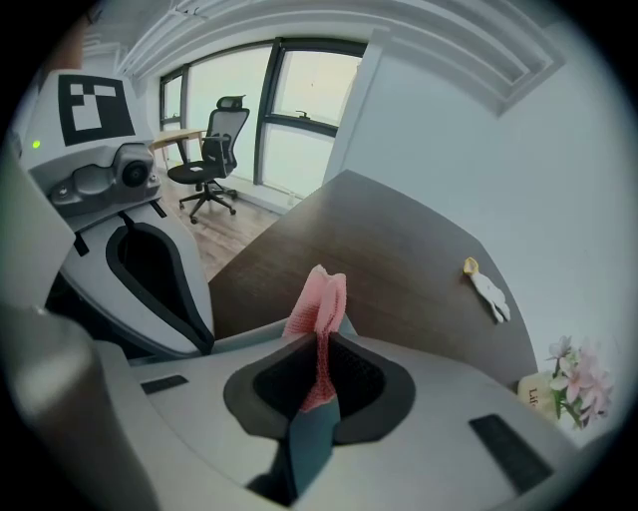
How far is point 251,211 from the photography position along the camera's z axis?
1610 mm

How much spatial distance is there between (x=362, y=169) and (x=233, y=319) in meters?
1.38

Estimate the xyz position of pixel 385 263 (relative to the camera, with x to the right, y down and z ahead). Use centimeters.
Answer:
(10.2, 0.7, 23.3)

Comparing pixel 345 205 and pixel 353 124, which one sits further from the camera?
pixel 353 124

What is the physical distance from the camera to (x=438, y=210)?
42.13 inches

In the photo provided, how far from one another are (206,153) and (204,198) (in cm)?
50.8

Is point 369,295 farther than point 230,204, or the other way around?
point 230,204

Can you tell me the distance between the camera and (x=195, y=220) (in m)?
1.26

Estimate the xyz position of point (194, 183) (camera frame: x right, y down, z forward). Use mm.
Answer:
(-1206, -726, 1106)

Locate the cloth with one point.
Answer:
(321, 300)

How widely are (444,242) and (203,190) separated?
7.059ft

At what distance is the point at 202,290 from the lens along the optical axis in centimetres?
8.5

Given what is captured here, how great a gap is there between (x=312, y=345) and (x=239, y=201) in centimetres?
204.3

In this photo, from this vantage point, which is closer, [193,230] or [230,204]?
[193,230]

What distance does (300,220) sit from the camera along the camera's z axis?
0.26 metres

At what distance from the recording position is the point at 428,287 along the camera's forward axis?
8.77 inches

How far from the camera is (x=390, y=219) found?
364 mm

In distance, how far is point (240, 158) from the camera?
1697 mm
